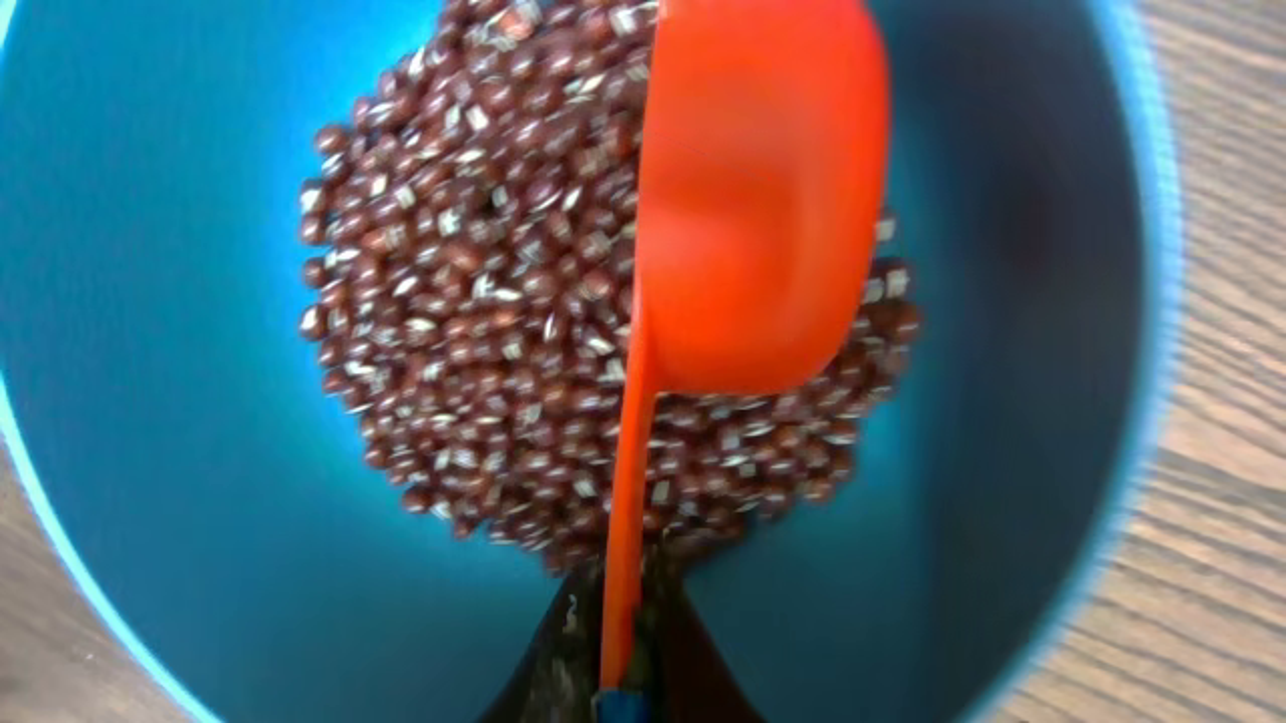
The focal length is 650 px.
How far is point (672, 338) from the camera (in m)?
0.091
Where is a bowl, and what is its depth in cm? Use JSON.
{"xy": [302, 605], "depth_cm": 12.9}
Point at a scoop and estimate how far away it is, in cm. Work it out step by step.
Location: (766, 127)
Endpoints: (632, 336), (832, 353)
Size in the image = √((832 − 632)² + (353 − 336)²) = 201 px
True size ≈ 2.9 cm
Depth = focal length × true size / size in the image = 650 × 2.9 / 201 = 9.4 cm
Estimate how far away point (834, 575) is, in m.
0.125
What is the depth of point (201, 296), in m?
0.131
